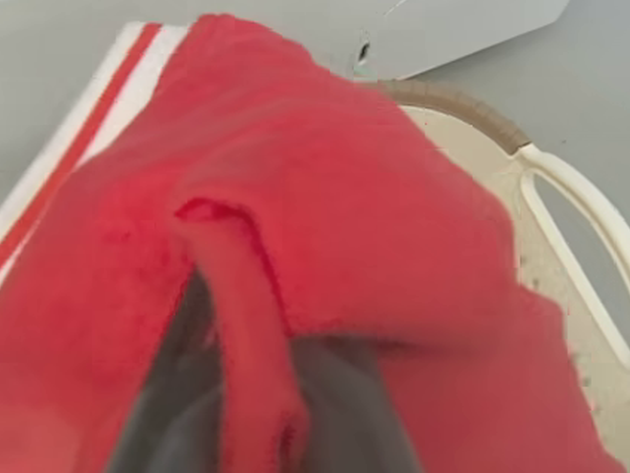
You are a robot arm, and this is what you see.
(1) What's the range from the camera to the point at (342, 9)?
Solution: approx. 35.1 cm
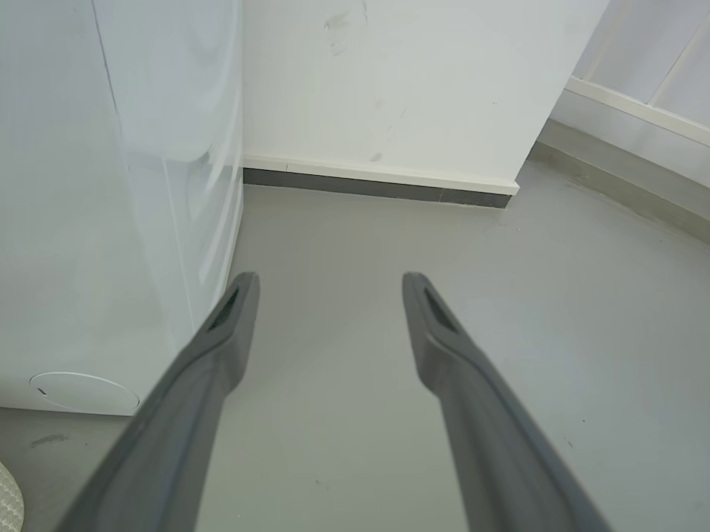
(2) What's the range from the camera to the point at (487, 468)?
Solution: approx. 6.6 cm
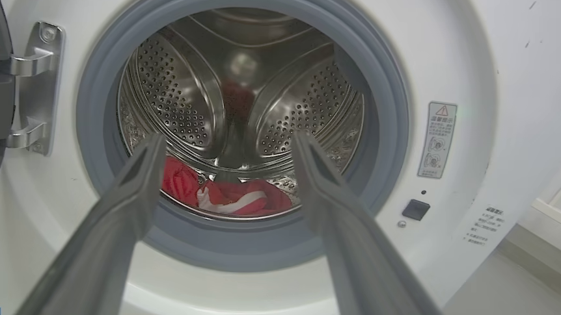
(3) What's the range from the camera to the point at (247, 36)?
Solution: approx. 63.7 cm
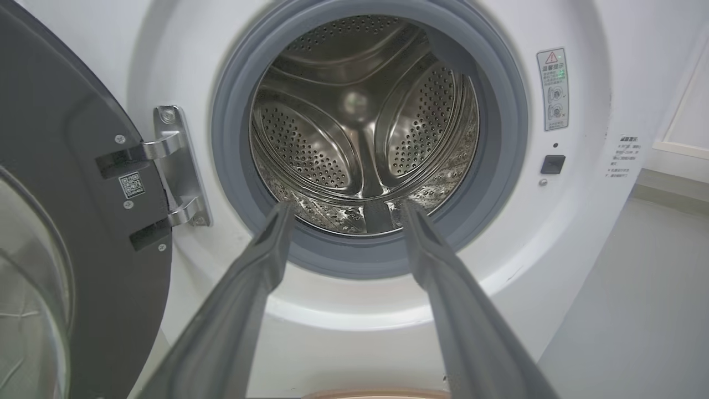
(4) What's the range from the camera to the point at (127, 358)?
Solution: approx. 26.2 cm
